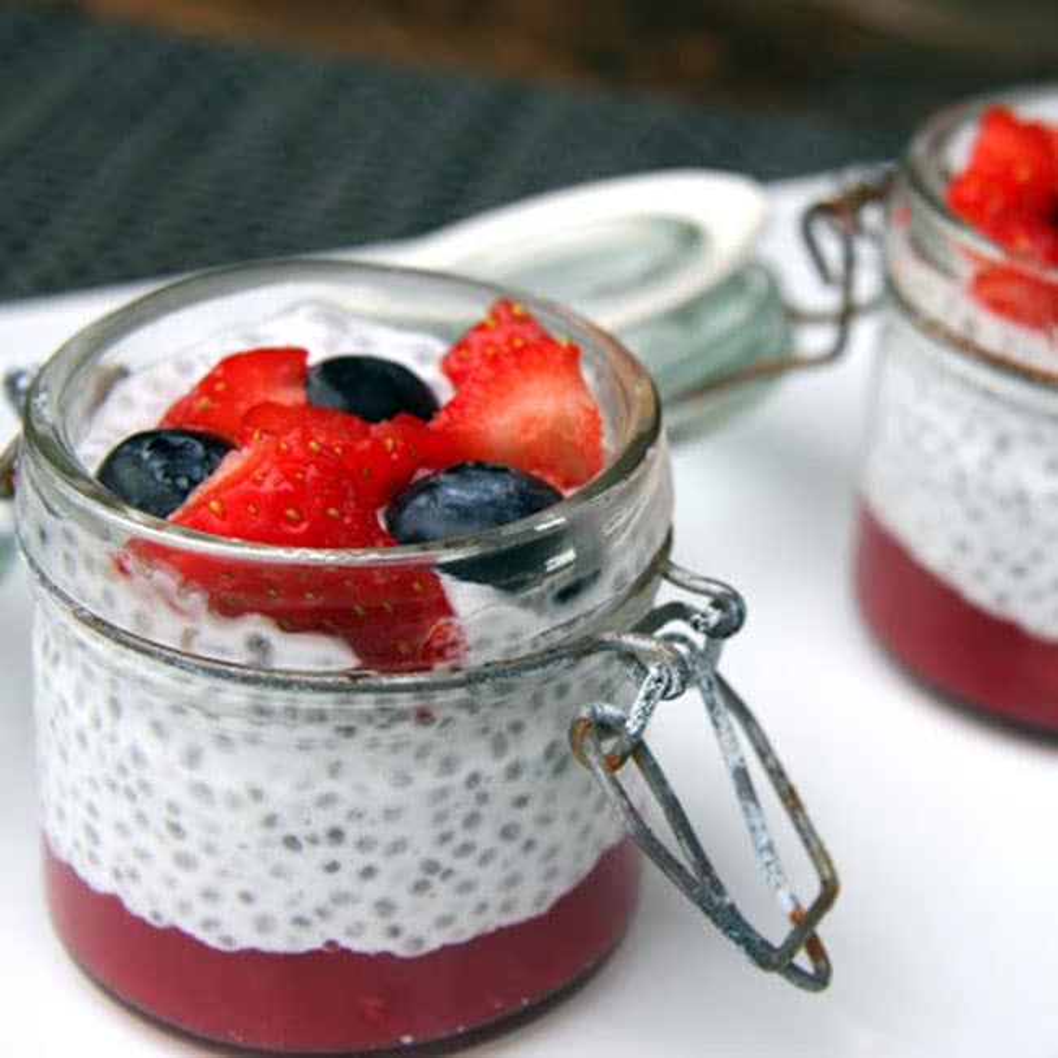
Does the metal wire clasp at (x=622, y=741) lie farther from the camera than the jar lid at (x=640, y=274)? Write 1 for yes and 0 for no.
0
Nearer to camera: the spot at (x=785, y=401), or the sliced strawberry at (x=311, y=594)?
The sliced strawberry at (x=311, y=594)
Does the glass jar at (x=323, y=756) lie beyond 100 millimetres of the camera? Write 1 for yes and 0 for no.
1
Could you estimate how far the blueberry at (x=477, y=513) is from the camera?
Around 301 millimetres
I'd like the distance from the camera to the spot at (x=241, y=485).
Around 299 millimetres
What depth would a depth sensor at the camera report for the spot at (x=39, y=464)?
Around 308 millimetres
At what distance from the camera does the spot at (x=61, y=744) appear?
Around 319 millimetres
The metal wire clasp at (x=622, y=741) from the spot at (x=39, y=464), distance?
Around 64 millimetres
